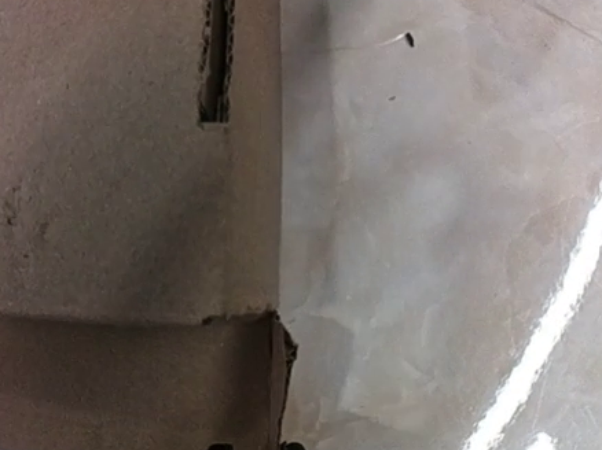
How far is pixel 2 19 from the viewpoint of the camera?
8.5 centimetres

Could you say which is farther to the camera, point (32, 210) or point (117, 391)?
point (117, 391)

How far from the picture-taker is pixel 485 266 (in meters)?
0.119

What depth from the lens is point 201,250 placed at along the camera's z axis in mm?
74

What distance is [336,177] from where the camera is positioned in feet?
0.418

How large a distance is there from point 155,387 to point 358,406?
5.3cm

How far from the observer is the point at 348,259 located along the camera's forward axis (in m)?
0.124

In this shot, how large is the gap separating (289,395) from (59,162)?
8.0cm

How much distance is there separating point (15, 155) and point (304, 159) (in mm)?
73

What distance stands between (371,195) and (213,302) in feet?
0.209

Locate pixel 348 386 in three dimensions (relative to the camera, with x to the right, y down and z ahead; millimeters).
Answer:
(13, 41, 119)

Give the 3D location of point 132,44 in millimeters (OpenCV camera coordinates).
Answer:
(-30, -33, 80)

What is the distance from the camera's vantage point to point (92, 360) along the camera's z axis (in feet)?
0.393

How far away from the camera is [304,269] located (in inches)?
4.91

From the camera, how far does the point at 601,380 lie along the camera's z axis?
0.110 m

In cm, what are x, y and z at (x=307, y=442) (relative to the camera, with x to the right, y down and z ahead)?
(0.3, 5.7, 11.8)

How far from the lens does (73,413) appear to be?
4.73 inches

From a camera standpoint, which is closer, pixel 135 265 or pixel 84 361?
pixel 135 265

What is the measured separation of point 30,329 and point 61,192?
6.6cm
